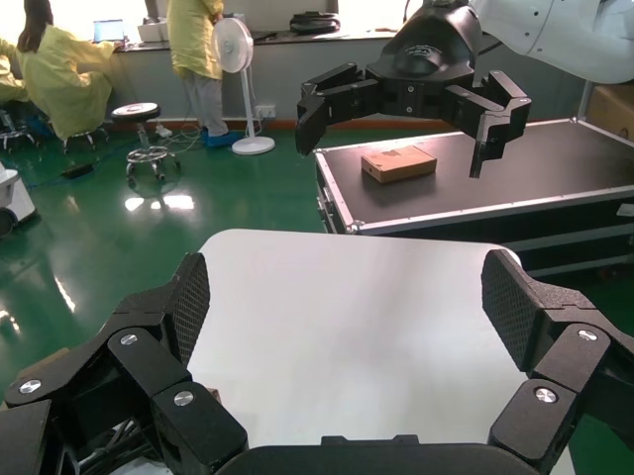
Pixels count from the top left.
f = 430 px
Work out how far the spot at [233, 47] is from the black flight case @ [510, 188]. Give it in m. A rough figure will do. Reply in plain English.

The straight-line distance between the spot at [233, 47] and the black flight case @ [510, 188] is 2.4 m.

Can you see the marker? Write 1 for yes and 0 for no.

0

